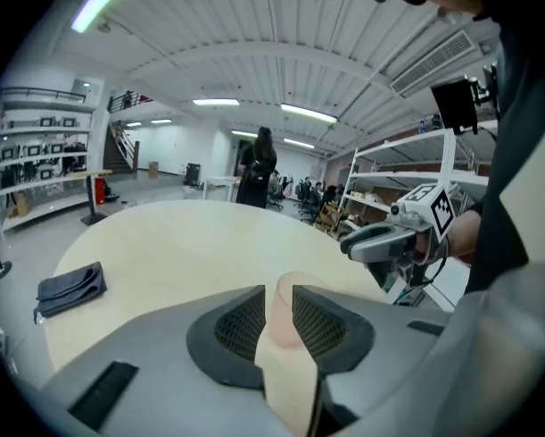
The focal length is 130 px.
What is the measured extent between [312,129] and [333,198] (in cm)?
262.3

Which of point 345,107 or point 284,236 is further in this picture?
point 345,107

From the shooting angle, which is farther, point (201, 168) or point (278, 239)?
point (201, 168)

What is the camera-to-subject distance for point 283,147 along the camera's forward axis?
492.7 centimetres

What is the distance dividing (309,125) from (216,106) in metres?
3.168

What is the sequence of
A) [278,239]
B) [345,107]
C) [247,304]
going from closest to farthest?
[247,304]
[278,239]
[345,107]

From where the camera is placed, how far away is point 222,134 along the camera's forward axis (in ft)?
14.781

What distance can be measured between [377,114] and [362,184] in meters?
1.700

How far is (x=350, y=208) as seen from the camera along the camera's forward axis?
127.22 inches

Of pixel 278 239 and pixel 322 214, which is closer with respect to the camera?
pixel 278 239

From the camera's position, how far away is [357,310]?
0.203 feet

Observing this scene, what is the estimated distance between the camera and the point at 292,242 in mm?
584

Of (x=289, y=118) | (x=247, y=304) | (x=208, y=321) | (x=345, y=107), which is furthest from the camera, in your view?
(x=289, y=118)

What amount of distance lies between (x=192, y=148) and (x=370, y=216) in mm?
5791

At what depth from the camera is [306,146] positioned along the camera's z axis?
15.950ft

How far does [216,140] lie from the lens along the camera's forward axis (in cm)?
431.4

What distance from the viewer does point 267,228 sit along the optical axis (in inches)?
26.18

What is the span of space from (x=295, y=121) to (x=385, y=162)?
309.2 centimetres

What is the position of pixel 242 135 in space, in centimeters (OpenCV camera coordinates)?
(-130.2, -350.5, 514.1)

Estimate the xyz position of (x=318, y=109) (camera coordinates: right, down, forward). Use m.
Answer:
(1.194, -2.888, 2.881)

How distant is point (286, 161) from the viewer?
5053mm

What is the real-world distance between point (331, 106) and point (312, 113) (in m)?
0.638

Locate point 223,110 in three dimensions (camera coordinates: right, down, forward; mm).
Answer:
(-1726, -3729, 3819)
